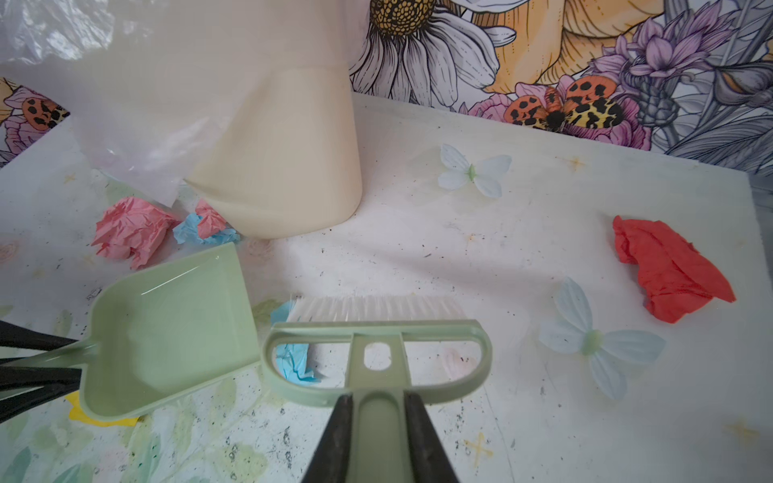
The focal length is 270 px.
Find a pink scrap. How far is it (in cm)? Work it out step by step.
Position in the image: (133, 227)
Opposite edges: (104, 214), (155, 250)
Size in pixels = sqrt((155 - 104)^2 + (250 - 214)^2) = 62 px
Physical size ≈ 8.4 cm
Depth = focal length * physical size / size in pixels = 270 * 8.4 / 62 = 36.6 cm
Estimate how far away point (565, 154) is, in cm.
39.2
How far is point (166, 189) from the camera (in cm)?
21.2
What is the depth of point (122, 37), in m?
0.137
